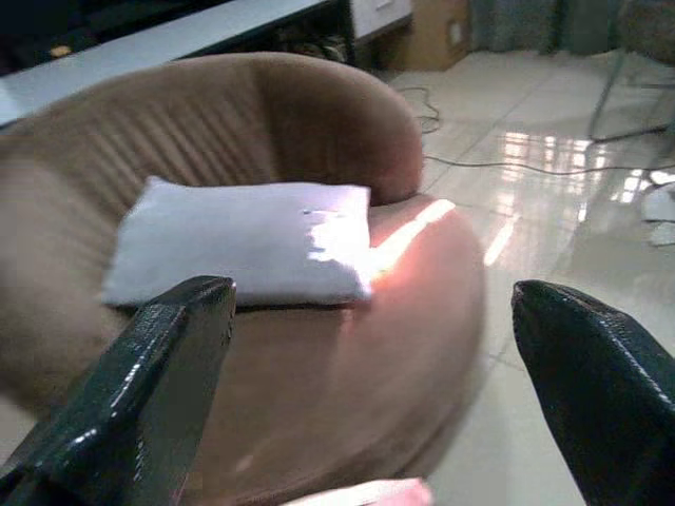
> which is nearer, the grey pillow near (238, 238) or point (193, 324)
point (193, 324)
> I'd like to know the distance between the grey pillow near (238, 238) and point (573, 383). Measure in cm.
about 58.5 cm
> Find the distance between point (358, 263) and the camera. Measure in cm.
about 60.5 cm
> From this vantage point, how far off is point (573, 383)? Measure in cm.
about 8.0 cm
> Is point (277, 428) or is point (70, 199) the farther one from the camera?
point (70, 199)
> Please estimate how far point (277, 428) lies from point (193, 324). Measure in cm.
about 50.3 cm
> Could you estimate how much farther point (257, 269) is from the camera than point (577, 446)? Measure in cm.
about 54.0 cm
